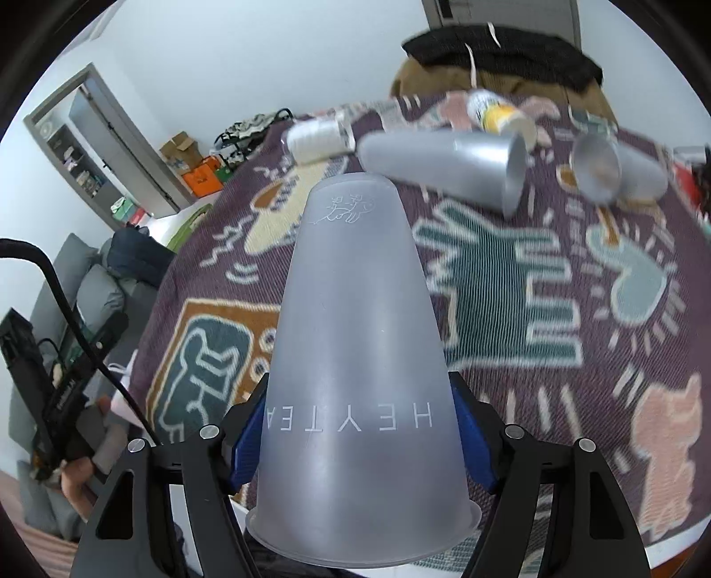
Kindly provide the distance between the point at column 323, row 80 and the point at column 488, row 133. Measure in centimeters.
Approximately 174 cm
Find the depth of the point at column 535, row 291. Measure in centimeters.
Approximately 20 cm
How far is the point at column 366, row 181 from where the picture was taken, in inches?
Approximately 6 in
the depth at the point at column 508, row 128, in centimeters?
Approximately 25 cm
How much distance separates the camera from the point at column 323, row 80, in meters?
Approximately 1.31 m
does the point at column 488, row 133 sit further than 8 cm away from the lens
Yes
